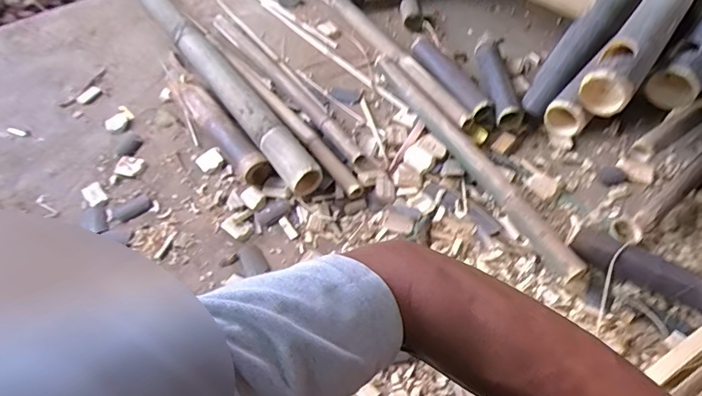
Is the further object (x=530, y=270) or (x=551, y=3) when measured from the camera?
(x=551, y=3)

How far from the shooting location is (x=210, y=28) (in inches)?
46.39

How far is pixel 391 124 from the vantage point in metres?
1.01

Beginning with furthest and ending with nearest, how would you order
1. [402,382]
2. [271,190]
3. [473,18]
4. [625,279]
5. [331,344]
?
[473,18] → [271,190] → [625,279] → [402,382] → [331,344]

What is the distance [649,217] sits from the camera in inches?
32.19

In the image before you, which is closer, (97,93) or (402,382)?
(402,382)

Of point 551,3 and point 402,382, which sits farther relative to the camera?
point 551,3

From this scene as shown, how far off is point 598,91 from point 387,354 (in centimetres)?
57.4

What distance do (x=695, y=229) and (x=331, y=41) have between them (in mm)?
884

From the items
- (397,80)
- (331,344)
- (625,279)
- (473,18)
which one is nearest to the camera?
(331,344)

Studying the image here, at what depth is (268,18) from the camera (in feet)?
4.09

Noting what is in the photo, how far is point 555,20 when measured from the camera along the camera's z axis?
3.887ft

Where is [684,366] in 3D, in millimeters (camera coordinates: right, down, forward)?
(427, 215, 591)

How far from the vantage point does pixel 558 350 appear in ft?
0.87

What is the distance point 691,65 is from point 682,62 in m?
0.01

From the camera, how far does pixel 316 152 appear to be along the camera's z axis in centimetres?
94.8

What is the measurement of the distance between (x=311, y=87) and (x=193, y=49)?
0.28 m

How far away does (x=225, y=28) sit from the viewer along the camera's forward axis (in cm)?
118.3

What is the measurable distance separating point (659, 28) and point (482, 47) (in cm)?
44.4

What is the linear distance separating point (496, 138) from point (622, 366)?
0.75m

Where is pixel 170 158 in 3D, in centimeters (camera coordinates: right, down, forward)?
(-38.2, -8.3, 97.5)

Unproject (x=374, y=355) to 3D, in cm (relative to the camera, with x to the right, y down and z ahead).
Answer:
(1.3, 8.7, 25.6)

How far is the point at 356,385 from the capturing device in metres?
0.26
